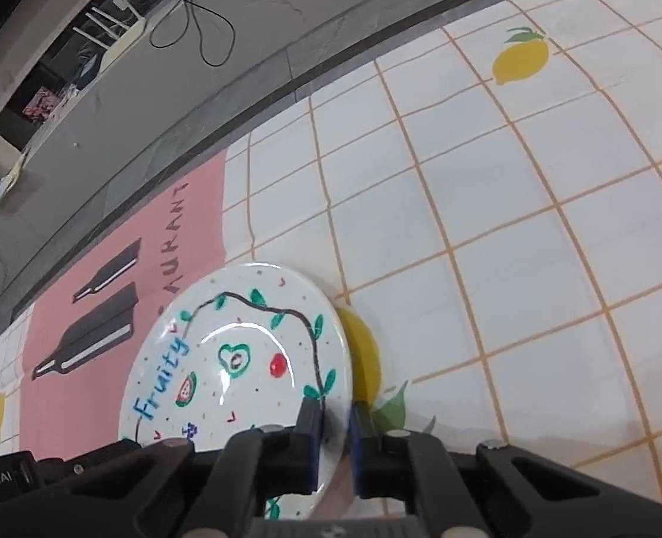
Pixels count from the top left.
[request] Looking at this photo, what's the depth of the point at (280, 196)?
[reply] Its depth is about 24.5 cm.
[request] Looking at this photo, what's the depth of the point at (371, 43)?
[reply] Its depth is about 97.1 cm.
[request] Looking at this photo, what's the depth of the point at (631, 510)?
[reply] Its depth is about 5.1 cm.
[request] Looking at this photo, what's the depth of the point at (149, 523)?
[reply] Its depth is about 5.8 cm.
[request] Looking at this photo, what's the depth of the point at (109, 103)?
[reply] Its depth is about 118.1 cm.
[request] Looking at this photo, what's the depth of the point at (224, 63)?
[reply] Its depth is about 116.4 cm.
